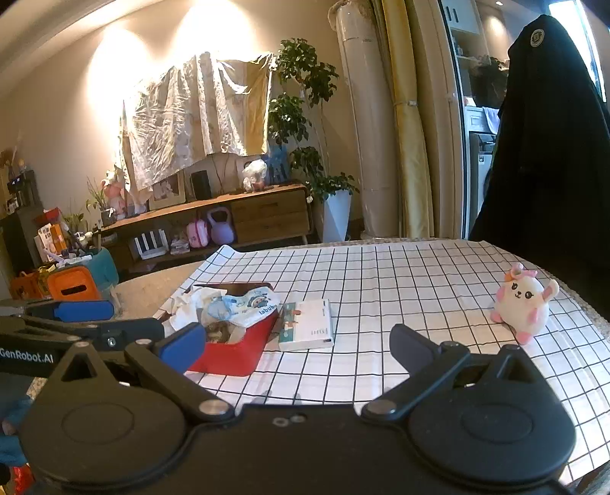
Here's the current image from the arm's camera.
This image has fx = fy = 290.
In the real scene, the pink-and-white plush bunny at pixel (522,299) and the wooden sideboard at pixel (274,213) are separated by 167 centimetres, point to point.
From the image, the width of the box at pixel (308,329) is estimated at 8 centimetres.
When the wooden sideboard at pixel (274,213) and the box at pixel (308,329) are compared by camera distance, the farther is the wooden sideboard.
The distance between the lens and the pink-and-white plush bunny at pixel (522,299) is 33 centimetres.
